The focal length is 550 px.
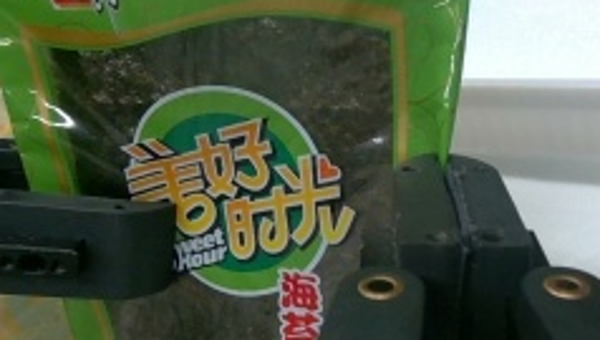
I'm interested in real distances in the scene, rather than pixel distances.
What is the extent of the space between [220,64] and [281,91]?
1.2 cm

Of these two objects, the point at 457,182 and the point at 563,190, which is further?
the point at 563,190

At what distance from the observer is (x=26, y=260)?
119mm

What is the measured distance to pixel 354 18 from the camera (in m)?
0.10

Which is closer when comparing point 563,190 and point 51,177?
point 51,177

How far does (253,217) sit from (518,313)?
60 millimetres

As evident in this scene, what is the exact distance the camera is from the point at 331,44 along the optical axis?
0.10 m

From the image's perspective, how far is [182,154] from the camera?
112 mm

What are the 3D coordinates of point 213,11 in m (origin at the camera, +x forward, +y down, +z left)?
(0.099, -0.028, 0.015)

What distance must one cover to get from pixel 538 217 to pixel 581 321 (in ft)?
0.48

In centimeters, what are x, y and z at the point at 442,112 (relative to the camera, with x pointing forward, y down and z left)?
(9.9, -1.1, -2.6)

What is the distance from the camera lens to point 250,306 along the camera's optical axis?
12.2 cm

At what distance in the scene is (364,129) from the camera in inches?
3.95

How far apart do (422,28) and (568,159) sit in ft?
0.45

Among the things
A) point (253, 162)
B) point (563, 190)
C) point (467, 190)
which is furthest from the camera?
point (563, 190)

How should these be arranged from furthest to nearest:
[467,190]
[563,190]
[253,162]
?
[563,190] > [253,162] > [467,190]

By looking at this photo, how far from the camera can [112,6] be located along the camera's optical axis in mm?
101

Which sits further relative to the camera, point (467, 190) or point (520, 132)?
point (520, 132)

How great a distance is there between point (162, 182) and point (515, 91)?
0.454 ft

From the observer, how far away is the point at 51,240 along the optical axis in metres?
0.11

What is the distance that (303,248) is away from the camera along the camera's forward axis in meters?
0.11

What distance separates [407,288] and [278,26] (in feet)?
0.18

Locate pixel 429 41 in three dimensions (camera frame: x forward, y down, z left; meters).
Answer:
(0.095, -0.023, -0.023)
